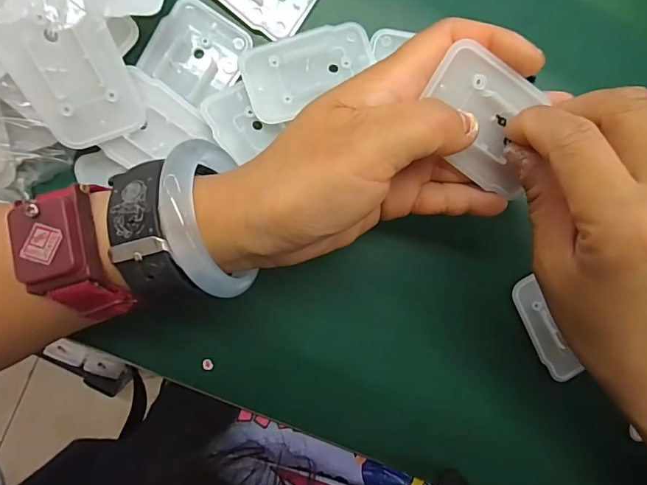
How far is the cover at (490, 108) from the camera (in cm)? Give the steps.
Endpoints: (460, 40), (512, 199)
Physical size: about 7.1 cm
Size in the image = sqrt((512 - 460)^2 + (199 - 40)^2) = 167 px
Focal length: about 440 px
Distance from the camera = focal length * physical size / size in the image = 440 * 7.1 / 167 = 18.7 cm
